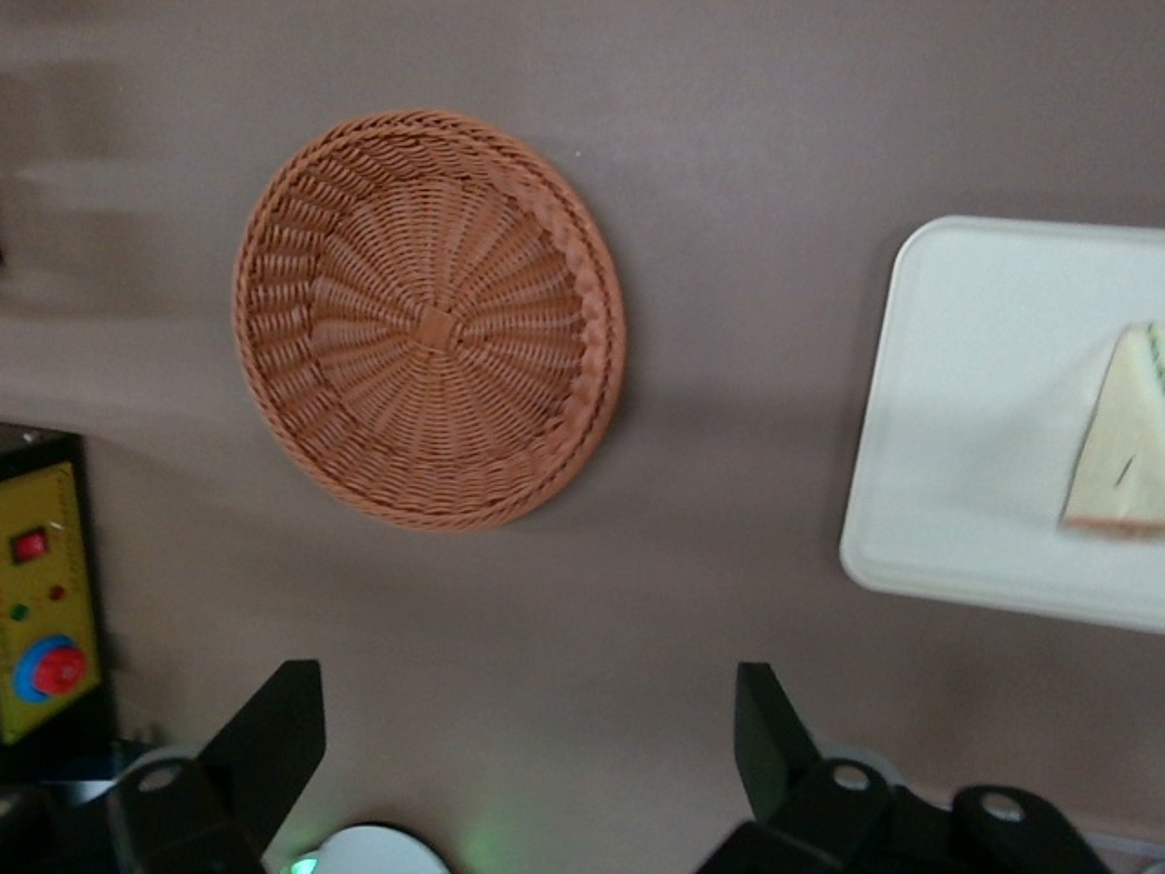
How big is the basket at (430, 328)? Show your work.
Real span ≈ 28.6 cm
Opposite edges: (403, 114), (455, 528)
Apparent span = √((455 − 403)² + (528 − 114)²) = 417 px
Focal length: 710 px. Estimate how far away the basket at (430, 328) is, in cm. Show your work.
Distance from the camera = focal length × real span ÷ apparent span = 710 × 28.6 ÷ 417 = 48.7 cm
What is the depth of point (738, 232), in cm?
49.0
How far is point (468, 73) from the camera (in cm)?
49.6
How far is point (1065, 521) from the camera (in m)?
0.495
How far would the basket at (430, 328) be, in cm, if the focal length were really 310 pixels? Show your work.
Distance from the camera = focal length × real span ÷ apparent span = 310 × 28.6 ÷ 417 = 21.3 cm
